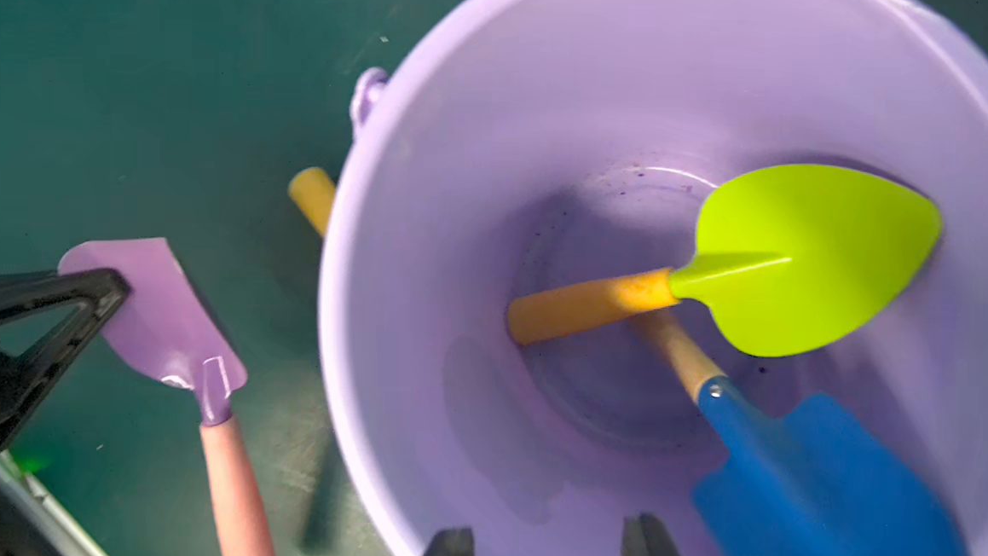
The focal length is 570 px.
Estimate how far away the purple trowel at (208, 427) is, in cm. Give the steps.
True size ≈ 17.4 cm
Edges: (111, 240), (275, 554)
Size in the image = √((275 − 111)² + (554 − 240)²) = 354 px
Distance from the camera = focal length × true size / size in the image = 570 × 17.4 / 354 = 28.0 cm
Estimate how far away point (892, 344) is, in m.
0.208
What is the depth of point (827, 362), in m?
0.252
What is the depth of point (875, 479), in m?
0.165
